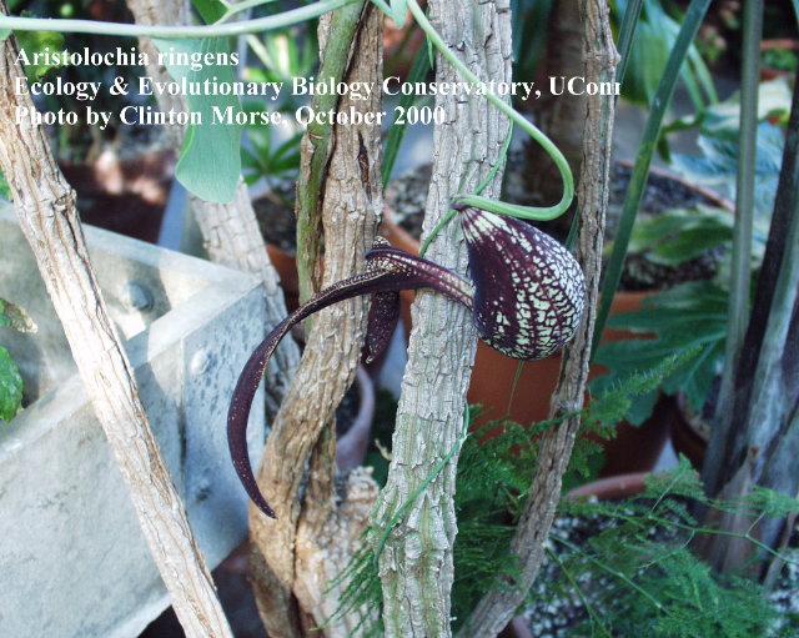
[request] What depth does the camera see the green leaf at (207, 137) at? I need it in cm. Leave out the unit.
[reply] 48.3
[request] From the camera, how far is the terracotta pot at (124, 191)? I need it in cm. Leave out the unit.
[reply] 116.2
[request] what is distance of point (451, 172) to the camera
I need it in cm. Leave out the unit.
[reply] 50.9
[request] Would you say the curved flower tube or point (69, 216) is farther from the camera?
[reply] point (69, 216)
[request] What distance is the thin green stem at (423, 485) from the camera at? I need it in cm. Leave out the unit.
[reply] 54.2
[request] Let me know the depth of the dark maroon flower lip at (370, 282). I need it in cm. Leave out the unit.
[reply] 53.1
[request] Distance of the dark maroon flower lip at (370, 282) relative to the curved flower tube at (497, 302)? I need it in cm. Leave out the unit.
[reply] 6.2
